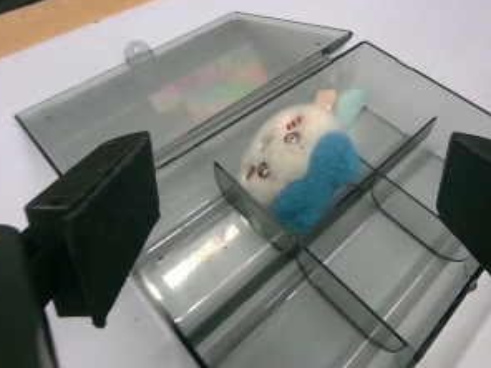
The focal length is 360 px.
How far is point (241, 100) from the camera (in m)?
0.187
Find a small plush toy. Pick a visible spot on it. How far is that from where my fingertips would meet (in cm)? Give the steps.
Where the fingertips would meet: at (289, 153), depth ~ 10.8 cm
Small plush toy: at (299, 159), depth ~ 16.9 cm
Ahead = object depth - fingertip depth = 16.9 - 10.8 = 6.1 cm
Right of the fingertips ~ 0.7 cm
Down from the fingertips ~ 0.0 cm
Distance = sqrt(ahead**2 + right**2 + down**2) = sqrt(6.1**2 + 0.7**2 + 0.0**2) = 6.1 cm
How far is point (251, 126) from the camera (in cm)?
19.3
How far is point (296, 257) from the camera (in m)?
0.174
